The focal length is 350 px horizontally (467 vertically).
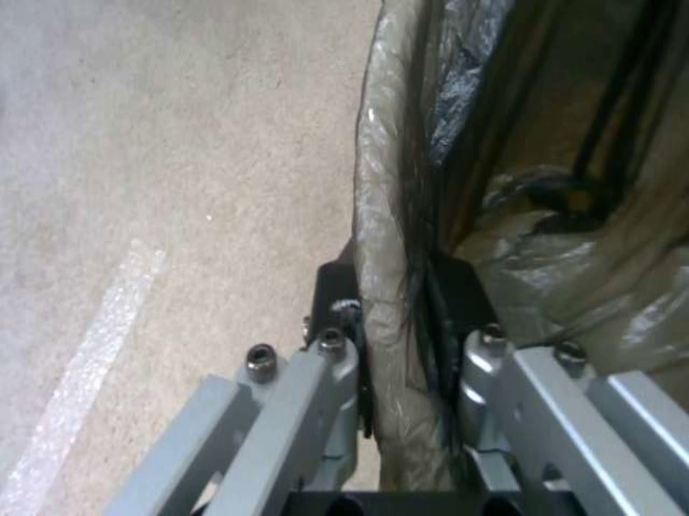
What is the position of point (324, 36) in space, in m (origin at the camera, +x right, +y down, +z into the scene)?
(-0.024, -0.204, 0.418)

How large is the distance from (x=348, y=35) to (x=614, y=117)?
0.296m

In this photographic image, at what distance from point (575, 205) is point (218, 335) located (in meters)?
0.312

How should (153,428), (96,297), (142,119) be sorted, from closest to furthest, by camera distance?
(153,428)
(96,297)
(142,119)

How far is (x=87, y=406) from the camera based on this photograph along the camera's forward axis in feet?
1.111

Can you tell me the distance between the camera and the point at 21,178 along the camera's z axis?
42.8cm

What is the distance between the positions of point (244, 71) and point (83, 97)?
221mm

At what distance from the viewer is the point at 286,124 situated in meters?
0.389

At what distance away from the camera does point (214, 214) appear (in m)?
0.372

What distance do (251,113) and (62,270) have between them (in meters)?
0.247

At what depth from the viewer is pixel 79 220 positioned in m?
0.399

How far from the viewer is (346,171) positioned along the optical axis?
14.29 inches

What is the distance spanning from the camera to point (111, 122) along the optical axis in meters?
0.431

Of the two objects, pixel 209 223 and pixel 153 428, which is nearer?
pixel 153 428

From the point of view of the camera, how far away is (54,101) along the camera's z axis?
1.492 ft

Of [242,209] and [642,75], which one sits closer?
[642,75]

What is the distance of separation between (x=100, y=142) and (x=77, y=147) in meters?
0.032

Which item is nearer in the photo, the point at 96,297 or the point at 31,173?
the point at 96,297

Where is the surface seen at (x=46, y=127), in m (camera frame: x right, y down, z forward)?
(-0.384, -0.130, 0.445)

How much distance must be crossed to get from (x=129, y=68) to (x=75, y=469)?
14.14 inches

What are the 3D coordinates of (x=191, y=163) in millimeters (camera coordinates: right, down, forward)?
(-173, -84, 394)

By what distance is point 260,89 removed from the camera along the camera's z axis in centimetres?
40.8

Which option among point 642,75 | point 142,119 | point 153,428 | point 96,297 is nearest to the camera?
point 642,75
